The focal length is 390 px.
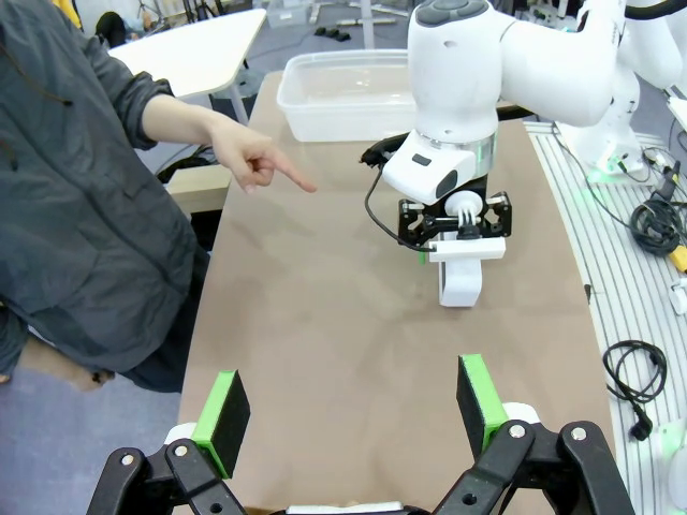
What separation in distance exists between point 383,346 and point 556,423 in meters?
0.260

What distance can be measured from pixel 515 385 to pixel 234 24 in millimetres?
1358

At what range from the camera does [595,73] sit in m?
0.283

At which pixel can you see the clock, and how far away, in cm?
[462,277], 48.4 cm

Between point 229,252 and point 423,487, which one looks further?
point 229,252

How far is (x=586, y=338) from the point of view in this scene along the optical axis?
0.490m

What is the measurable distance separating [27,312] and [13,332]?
4.2 centimetres

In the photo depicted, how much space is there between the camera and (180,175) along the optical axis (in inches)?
67.45

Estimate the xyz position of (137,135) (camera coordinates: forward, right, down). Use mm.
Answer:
(564, -348, -213)

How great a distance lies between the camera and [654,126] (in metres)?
1.969

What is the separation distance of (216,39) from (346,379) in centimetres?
116.0

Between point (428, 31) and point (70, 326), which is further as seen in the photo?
point (70, 326)

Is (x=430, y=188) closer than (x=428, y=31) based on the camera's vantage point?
No

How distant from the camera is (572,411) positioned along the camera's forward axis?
43.7 cm

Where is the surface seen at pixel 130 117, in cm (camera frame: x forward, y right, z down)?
(54.2, -35.5, -23.9)

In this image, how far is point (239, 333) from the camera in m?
0.540

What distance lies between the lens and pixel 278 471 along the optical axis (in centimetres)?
43.3

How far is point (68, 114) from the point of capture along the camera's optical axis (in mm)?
422
